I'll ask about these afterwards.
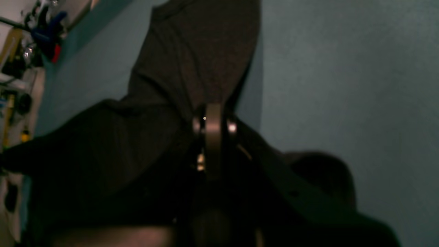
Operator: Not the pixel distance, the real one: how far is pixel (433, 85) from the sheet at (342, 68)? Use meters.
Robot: 0.046 m
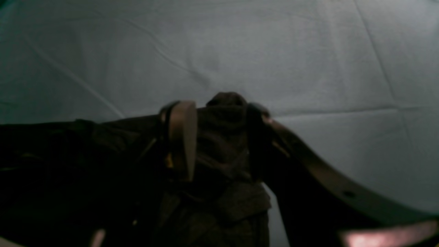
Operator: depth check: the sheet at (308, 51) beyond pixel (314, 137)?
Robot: yep
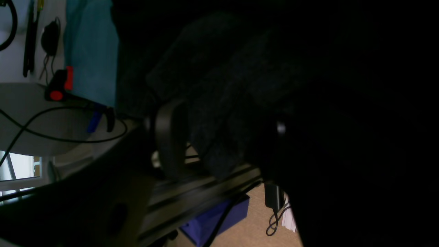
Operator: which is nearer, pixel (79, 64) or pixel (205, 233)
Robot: pixel (205, 233)
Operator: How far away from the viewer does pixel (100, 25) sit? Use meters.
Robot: 0.319 m
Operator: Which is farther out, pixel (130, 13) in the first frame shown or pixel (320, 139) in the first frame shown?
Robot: pixel (130, 13) in the first frame shown
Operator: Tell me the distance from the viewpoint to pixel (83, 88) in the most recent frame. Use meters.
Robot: 0.406 m
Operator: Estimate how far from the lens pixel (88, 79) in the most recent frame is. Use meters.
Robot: 0.383 m
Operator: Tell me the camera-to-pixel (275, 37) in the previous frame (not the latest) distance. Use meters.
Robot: 0.336 m
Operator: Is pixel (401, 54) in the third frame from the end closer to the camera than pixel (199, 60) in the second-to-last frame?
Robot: yep
